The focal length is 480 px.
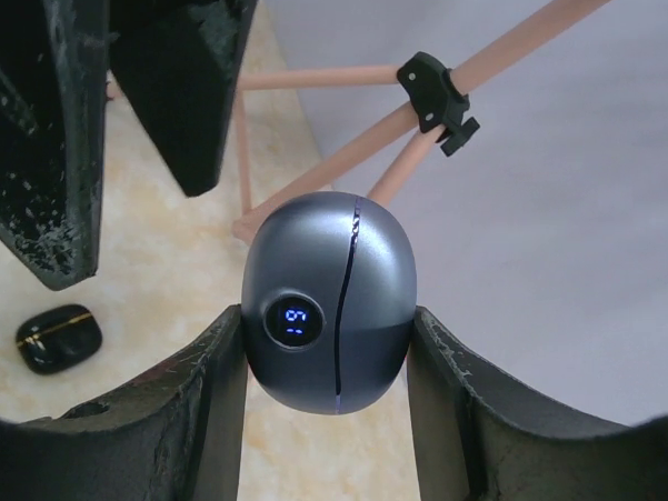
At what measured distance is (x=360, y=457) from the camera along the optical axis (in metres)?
0.528

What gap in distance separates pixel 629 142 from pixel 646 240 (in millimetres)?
95

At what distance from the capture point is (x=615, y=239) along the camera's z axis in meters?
0.466

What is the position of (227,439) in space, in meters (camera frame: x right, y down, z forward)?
(-0.023, 0.040, 0.102)

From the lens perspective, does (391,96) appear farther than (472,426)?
Yes

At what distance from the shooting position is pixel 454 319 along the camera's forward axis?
1.917ft

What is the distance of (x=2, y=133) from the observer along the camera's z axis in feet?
0.299

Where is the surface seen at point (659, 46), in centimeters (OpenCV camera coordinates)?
(29.7, -18.6, 42.8)

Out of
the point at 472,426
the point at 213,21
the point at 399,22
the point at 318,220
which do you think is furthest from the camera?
the point at 399,22

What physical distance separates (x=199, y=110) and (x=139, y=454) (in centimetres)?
13.0

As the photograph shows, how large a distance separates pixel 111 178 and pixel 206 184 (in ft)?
1.023

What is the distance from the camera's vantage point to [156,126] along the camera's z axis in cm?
16.7

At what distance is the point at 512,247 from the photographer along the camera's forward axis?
20.87 inches

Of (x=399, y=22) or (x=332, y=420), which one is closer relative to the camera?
(x=332, y=420)

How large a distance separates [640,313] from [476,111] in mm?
272

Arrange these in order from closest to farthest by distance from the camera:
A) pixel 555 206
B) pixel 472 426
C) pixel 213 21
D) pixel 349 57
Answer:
pixel 472 426
pixel 213 21
pixel 555 206
pixel 349 57

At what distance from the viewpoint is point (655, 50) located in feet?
1.414

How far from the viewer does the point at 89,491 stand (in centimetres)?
5.1

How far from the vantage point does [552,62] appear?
0.486 m

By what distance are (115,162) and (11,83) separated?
394 millimetres

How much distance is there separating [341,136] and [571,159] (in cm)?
29.8

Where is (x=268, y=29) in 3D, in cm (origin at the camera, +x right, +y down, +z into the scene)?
(-9.5, -32.0, 69.9)

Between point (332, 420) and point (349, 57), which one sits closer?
point (332, 420)
